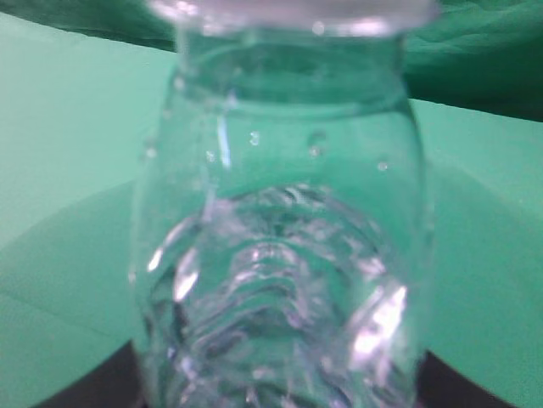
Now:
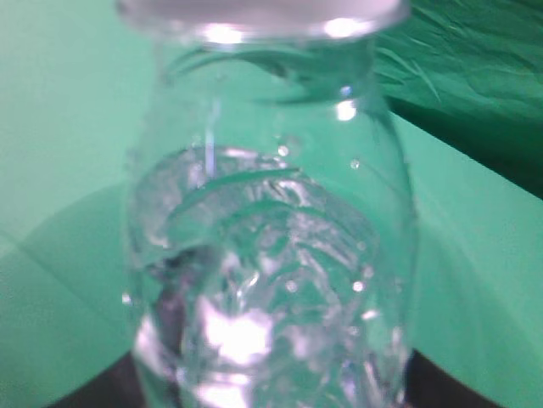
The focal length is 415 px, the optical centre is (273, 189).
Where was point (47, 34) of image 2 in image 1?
out of view
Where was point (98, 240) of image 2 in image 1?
[59, 257]
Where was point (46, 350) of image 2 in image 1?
[6, 379]
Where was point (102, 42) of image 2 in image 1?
[46, 95]
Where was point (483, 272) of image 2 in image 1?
[496, 192]
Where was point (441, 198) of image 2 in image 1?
[428, 141]
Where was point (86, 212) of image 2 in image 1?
[42, 234]
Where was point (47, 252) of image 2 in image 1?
[0, 281]
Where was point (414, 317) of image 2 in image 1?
[436, 249]
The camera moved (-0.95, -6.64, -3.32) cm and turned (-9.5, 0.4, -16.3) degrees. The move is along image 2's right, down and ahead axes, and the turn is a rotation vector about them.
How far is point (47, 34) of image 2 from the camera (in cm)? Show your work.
Same point in image 1: out of view, so can't triangulate
Estimated depth ≈ 38.6 cm
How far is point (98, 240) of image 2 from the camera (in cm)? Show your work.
Same point in image 1: (59, 257)
Lens distortion: small
With the camera's turn undone = (59, 257) rotated by (9.5, -0.4, 16.3) degrees = (55, 126)
Shift in y = 126 - 240 = -114 px
Pixels from centre = 126 - 189 = -63 px
Depth = (focal length × move down - pixels from centre × move ahead) / shift = (415 × (-6.64) - (-63) × (-3.32)) / (-114) = (-2755.6 - 209.16) / (-114) = -2964.76 / (-114) = 26.0 cm
